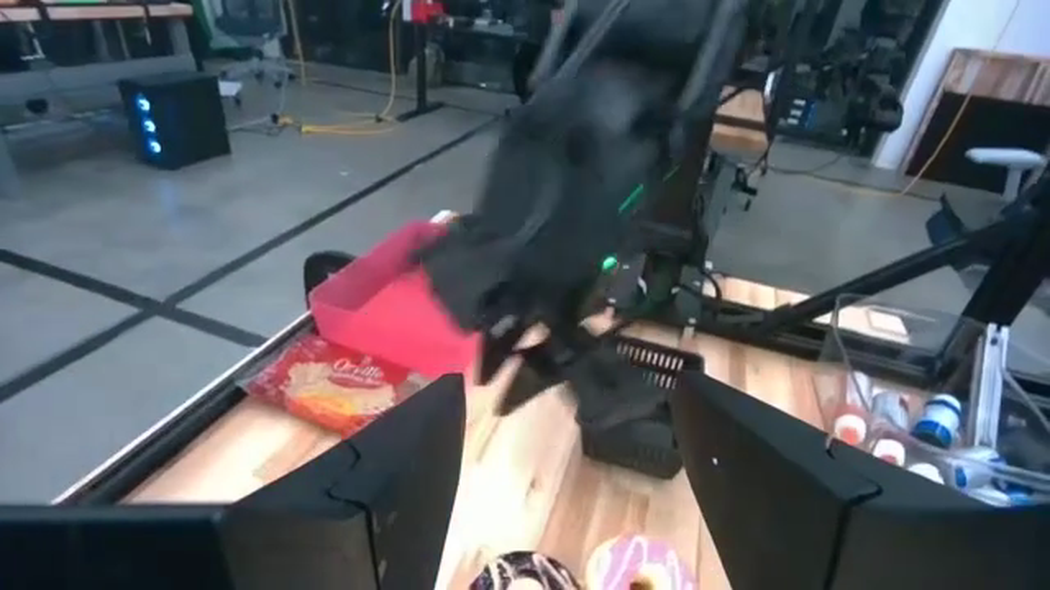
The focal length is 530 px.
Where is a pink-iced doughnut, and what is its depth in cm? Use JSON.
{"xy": [632, 564], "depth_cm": 39.1}
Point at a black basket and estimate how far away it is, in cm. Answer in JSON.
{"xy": [632, 444], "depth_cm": 47.7}
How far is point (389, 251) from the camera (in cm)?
73.0
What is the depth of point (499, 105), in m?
4.99
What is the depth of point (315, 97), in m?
4.93
